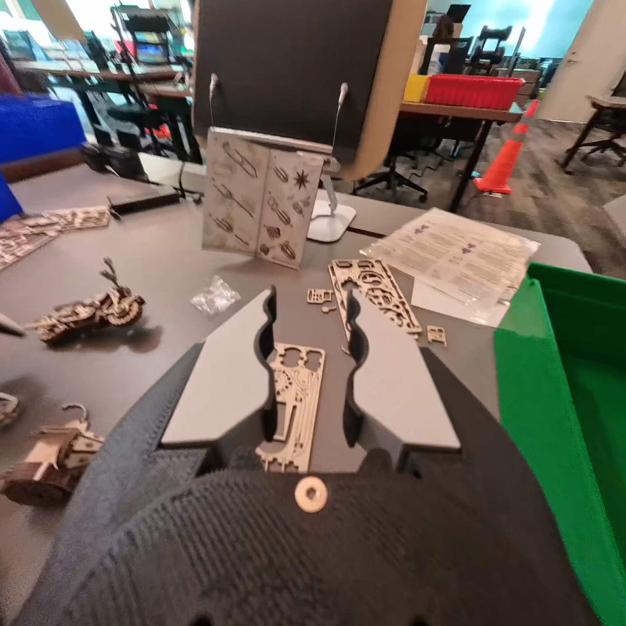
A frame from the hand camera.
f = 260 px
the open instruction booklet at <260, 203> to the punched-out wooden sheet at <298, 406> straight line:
0.3 m
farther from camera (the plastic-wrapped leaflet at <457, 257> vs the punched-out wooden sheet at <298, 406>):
the plastic-wrapped leaflet
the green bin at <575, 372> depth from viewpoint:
0.3 m
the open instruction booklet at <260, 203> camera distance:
0.4 m
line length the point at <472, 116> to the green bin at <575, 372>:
1.5 m
